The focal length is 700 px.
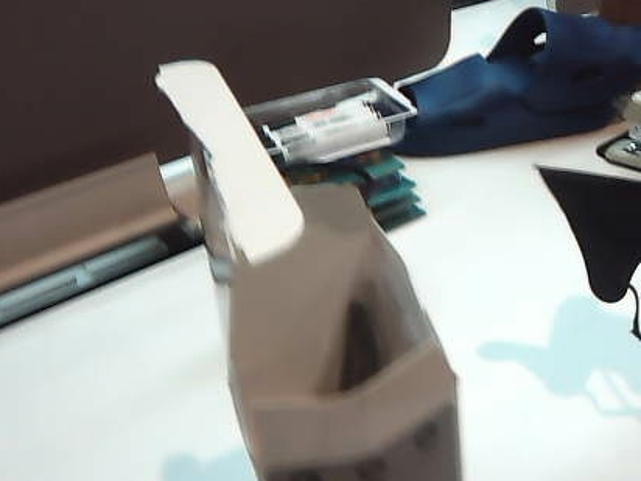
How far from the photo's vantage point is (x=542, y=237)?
0.611 metres

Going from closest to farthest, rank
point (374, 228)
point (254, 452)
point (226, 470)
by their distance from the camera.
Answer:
point (254, 452) → point (374, 228) → point (226, 470)

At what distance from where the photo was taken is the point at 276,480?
236mm

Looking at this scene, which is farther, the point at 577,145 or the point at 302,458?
the point at 577,145

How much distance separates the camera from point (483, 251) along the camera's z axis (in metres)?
0.602

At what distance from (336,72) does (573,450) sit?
531mm

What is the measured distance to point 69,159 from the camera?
0.687m

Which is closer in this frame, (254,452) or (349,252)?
(254,452)

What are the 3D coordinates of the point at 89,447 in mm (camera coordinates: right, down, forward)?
(-150, 135, 463)

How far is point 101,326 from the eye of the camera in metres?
0.570

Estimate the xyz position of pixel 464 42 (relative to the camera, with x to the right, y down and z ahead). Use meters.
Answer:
(0.208, -0.284, 1.026)

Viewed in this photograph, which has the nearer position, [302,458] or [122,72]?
[302,458]

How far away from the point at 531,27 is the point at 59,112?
489 millimetres

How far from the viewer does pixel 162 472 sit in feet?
1.439

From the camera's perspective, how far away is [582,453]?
41.6cm

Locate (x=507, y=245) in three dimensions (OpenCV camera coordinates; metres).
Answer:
(0.162, 0.004, 0.605)

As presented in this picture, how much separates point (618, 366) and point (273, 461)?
0.327 meters

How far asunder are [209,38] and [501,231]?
34.2cm

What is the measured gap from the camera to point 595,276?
0.383 metres

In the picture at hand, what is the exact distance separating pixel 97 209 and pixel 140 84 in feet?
0.414

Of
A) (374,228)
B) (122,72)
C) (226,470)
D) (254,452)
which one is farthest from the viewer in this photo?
(122,72)

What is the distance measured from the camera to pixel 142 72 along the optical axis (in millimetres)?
691

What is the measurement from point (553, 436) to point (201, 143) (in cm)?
30.5
